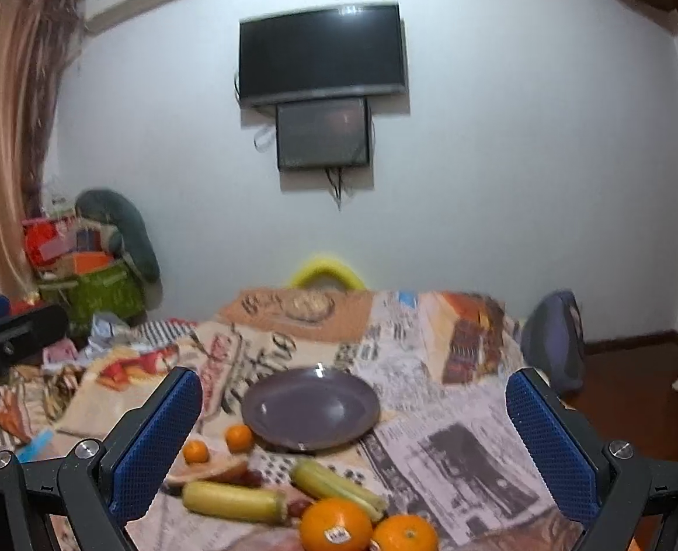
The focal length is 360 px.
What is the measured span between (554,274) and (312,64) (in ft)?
4.757

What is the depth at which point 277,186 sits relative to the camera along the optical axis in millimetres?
1561

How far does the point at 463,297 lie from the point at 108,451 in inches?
33.12

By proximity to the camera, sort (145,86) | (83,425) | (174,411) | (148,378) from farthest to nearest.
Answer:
(145,86) → (148,378) → (83,425) → (174,411)

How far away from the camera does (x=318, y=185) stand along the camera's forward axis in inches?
60.60

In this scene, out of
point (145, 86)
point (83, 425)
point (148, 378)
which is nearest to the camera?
point (83, 425)

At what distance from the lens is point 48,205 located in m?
1.572

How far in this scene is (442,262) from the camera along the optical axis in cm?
155.6

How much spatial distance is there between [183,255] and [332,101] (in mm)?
1026

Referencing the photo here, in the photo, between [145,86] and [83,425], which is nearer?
[83,425]

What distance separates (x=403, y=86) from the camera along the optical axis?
1.322m

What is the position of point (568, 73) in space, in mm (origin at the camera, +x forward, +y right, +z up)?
(1243, 1062, 944)

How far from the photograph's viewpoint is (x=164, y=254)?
170.8 centimetres

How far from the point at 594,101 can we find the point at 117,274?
2456mm

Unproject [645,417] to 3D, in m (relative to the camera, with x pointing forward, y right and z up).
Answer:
(1.016, 1.270, -0.603)

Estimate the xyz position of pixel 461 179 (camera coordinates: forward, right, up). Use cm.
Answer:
(145.2, 52.1, 41.4)

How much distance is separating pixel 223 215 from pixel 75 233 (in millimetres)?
778

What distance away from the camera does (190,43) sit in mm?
1426

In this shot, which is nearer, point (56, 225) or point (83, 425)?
point (83, 425)

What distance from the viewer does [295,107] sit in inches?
54.74

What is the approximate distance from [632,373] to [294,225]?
1835 millimetres

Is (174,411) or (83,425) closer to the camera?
(174,411)

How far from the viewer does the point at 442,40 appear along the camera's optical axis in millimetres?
1298
